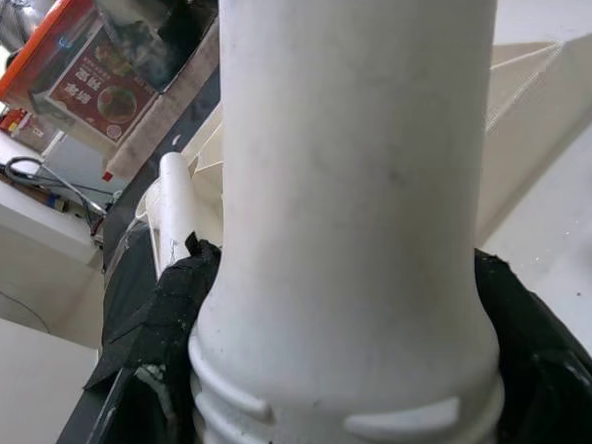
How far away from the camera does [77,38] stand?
36.65 inches

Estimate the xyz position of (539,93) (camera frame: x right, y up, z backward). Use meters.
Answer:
(0.094, 0.050, -0.157)

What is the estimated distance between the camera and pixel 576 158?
153 mm

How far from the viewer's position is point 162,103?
39.90 inches

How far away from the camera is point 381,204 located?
57 mm

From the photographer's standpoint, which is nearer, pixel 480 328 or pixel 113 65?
pixel 480 328

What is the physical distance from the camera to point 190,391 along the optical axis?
0.210 ft

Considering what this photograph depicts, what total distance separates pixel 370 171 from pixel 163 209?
27.9 cm

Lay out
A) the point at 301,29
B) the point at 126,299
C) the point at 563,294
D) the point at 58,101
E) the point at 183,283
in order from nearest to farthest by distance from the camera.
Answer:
the point at 301,29 → the point at 183,283 → the point at 563,294 → the point at 126,299 → the point at 58,101

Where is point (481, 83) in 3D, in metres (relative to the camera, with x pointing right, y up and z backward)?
(0.027, 0.021, -0.060)

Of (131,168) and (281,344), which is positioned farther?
(131,168)

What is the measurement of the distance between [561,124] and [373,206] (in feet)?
0.462

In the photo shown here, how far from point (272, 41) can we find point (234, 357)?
1.75 inches

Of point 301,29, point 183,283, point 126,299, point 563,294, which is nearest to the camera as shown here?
point 301,29

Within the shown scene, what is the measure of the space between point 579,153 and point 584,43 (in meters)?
0.039

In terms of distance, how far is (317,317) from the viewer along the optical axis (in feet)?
0.182

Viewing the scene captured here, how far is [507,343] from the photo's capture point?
6.6 cm

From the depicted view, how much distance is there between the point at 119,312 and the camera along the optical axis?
398 mm

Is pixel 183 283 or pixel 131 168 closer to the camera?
pixel 183 283

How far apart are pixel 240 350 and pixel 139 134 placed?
106.4 cm

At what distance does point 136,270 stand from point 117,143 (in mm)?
730

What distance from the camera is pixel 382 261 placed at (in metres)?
0.056

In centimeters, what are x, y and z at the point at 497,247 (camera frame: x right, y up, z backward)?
(7.6, -1.0, -15.6)
